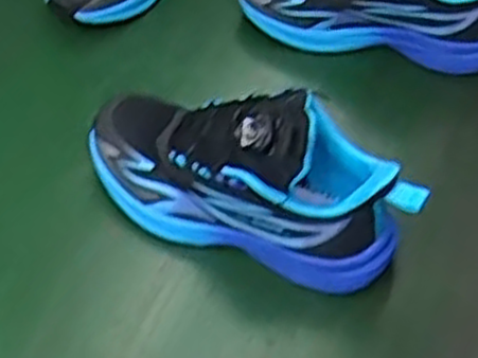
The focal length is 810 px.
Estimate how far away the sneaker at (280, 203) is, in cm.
56.2
